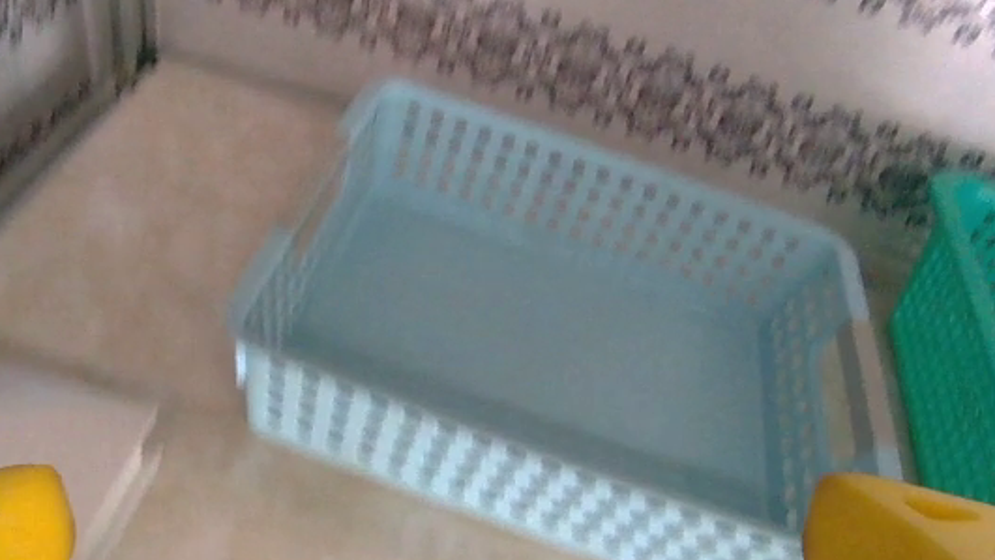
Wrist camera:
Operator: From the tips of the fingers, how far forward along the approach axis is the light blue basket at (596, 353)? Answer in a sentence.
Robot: Along the tool axis, the light blue basket at (596, 353) sits beyond the tool tip by 0.289 m.
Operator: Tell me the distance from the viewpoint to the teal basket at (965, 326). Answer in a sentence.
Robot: The camera sees the teal basket at (965, 326) at a depth of 0.396 m.
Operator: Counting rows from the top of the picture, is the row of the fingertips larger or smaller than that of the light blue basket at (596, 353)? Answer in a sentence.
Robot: The row number is larger for the fingertips.
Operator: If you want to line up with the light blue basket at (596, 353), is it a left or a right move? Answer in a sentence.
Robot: In the photo, the light blue basket at (596, 353) is found to the right of the gripper.
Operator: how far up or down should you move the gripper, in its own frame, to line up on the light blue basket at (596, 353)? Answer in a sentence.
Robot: In the end effector's frame, the vertical correction needed to align with the light blue basket at (596, 353) is 0.177 m down.
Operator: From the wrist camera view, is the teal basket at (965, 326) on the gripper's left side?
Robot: No.
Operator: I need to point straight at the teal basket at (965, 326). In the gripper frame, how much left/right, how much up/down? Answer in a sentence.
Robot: In the end effector's frame, pointing the fingers straight at the teal basket at (965, 326) calls for a shift of 0.287 m right and 0.145 m down.
